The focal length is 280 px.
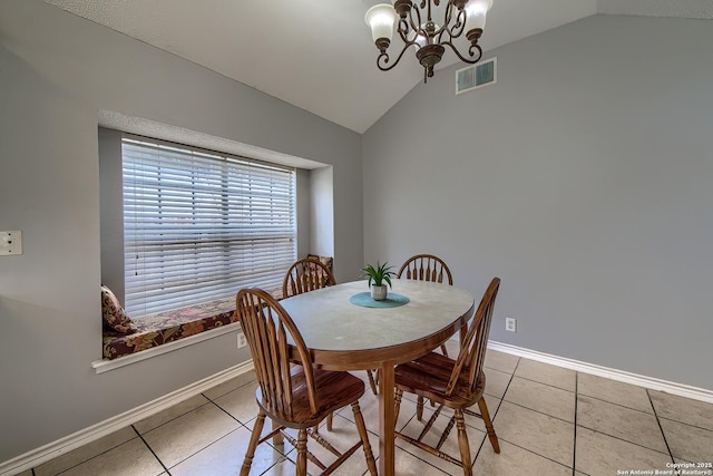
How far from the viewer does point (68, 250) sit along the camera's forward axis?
157cm

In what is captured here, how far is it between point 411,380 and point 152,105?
2266mm

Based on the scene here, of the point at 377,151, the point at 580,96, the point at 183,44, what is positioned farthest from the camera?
the point at 377,151

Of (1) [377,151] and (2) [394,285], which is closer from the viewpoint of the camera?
(2) [394,285]

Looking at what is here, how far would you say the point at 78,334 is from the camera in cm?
161

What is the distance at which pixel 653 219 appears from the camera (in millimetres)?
2045

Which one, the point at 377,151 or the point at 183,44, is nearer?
the point at 183,44

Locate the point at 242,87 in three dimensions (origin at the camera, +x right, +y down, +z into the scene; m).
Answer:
(-0.93, -1.22, 2.31)

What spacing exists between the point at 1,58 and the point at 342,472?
8.57ft

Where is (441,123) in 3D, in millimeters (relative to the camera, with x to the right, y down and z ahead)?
(880, -1184, 2936)

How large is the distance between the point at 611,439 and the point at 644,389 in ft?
2.70

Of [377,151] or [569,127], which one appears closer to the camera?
[569,127]

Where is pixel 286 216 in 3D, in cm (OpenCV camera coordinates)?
(-80, -24, 328)

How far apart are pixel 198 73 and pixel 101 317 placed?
1.74 meters

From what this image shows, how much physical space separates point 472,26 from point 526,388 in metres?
2.39

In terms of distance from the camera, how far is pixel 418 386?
1.38 meters

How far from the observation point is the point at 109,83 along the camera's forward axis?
1672 millimetres

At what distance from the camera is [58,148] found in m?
1.53

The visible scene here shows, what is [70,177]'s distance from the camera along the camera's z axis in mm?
1573

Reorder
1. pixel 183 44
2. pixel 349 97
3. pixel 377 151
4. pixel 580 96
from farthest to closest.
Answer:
pixel 377 151, pixel 349 97, pixel 580 96, pixel 183 44

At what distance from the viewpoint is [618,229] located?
2.16m

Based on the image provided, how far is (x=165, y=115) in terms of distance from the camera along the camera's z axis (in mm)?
1891

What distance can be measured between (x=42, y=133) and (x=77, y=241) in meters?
0.58
